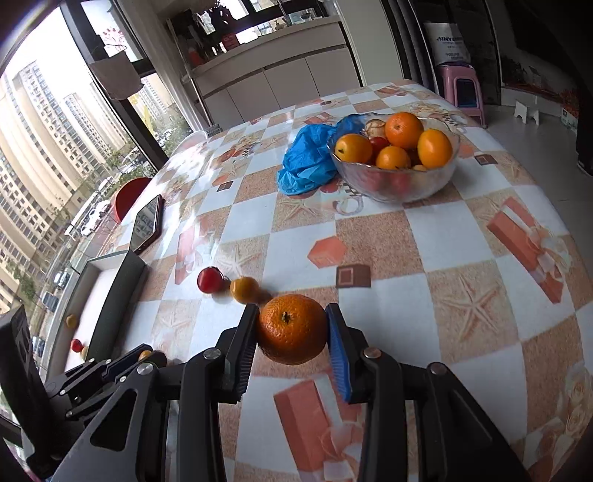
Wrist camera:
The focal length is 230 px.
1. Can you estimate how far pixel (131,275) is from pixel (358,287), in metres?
0.285 m
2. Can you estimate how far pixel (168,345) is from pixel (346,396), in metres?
0.183 m
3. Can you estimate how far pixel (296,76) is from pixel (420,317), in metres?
1.564 m
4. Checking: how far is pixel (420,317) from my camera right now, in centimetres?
12.3 cm
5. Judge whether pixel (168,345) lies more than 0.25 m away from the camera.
No
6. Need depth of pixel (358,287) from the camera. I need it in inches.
6.0 in
